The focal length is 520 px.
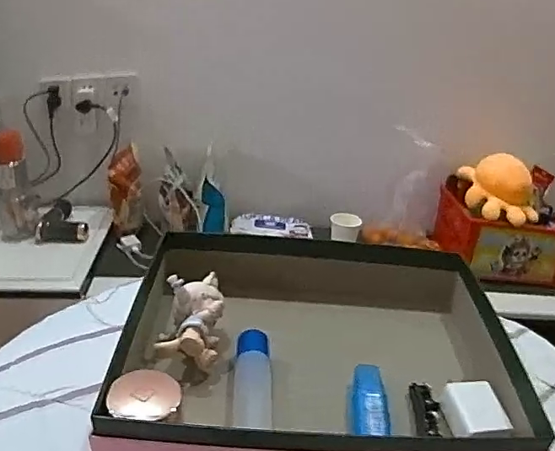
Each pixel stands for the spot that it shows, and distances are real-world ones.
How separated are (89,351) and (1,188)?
2.782 feet

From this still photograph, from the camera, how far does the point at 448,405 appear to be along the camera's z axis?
34.0 centimetres

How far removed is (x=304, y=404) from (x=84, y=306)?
0.221 m

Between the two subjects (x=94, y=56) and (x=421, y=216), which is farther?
(x=421, y=216)

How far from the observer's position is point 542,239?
1.143 meters

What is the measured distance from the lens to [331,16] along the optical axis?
113.8cm

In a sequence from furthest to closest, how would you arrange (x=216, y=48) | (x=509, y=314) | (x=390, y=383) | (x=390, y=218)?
(x=390, y=218), (x=216, y=48), (x=509, y=314), (x=390, y=383)

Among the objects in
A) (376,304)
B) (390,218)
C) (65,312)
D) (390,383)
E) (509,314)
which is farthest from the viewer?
(390,218)

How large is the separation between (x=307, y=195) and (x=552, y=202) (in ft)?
2.343

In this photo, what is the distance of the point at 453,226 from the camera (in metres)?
1.225

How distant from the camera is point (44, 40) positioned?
1114 millimetres

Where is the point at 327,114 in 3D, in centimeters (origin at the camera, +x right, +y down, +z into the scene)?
(12.2, -26.9, 122.9)

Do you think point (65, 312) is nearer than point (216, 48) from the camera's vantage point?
Yes

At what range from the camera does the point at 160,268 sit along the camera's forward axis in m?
0.436

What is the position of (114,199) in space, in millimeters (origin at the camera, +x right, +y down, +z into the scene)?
(-380, -70, 1186)

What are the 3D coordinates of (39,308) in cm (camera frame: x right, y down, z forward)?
(-48.4, 15.7, 97.2)

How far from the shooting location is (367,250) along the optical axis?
0.470 m

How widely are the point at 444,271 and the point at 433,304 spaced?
0.034 metres

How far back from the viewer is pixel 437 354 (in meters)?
0.418

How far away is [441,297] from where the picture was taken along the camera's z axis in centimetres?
47.3

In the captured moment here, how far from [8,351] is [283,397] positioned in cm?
23.1

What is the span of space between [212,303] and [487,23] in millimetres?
1122

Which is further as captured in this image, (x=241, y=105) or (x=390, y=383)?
(x=241, y=105)
